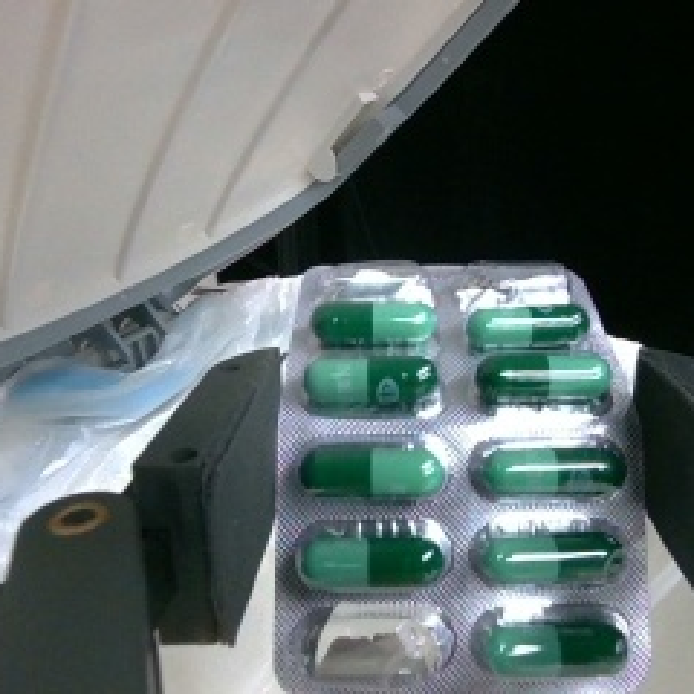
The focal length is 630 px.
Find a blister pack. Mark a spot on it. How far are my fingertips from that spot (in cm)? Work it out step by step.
Where the fingertips would meet: pixel (461, 389), depth: about 11.4 cm
Blister pack: pixel (461, 501), depth: about 8.9 cm
Ahead = object depth - fingertip depth = 8.9 - 11.4 = -2.5 cm
Right of the fingertips: about -0.2 cm
Down from the fingertips: about 1.4 cm
Straight-line distance = sqrt(ahead^2 + right^2 + down^2) = sqrt((-2.5)^2 + (-0.2)^2 + 1.4^2) = 2.9 cm
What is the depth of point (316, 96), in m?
0.169
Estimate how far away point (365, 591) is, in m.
0.084
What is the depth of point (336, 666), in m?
0.081
